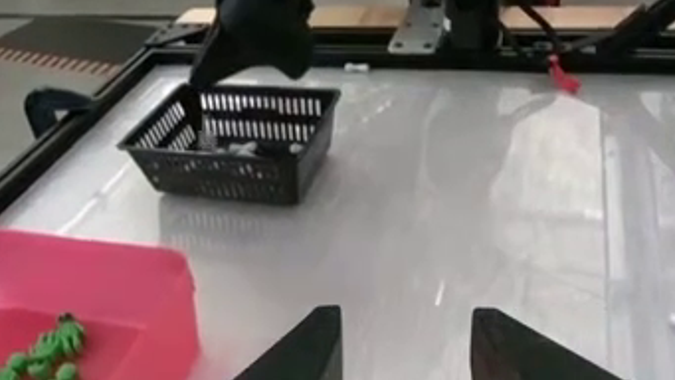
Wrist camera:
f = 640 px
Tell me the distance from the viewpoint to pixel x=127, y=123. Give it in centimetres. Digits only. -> 65.2
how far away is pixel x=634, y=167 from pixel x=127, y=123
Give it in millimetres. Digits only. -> 472
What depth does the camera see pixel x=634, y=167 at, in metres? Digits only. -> 0.499
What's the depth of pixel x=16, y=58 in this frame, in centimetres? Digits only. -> 305.9
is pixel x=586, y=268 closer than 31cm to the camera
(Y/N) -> N
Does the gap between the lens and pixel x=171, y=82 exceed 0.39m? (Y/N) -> Y
